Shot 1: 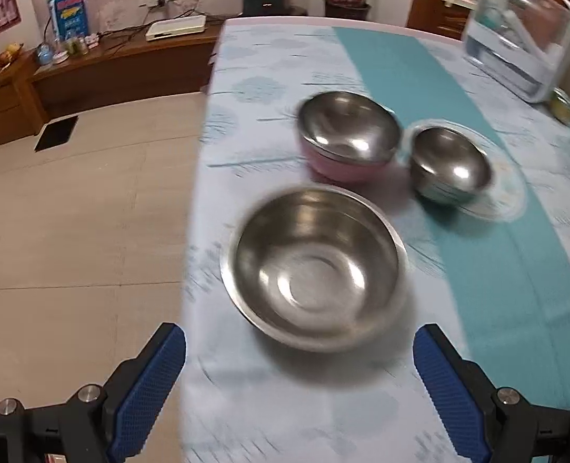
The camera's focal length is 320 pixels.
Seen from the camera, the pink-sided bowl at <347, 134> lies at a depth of 36.7 centimeters.
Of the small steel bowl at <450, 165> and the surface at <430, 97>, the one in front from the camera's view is the small steel bowl at <450, 165>.
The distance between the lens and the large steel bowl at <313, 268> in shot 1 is 30.1 centimeters.
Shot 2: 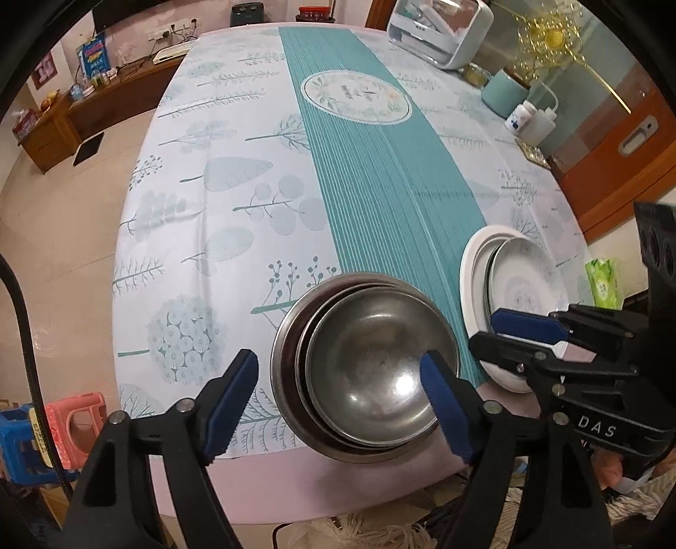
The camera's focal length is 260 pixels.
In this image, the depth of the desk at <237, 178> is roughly 27.4 centimeters.
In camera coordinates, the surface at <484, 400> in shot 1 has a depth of 6.5 centimeters.
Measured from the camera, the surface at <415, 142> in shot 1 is 33.7 centimeters away.
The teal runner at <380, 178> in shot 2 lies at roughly 31.0 centimeters from the camera.
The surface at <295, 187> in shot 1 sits 28.8 centimeters from the camera.
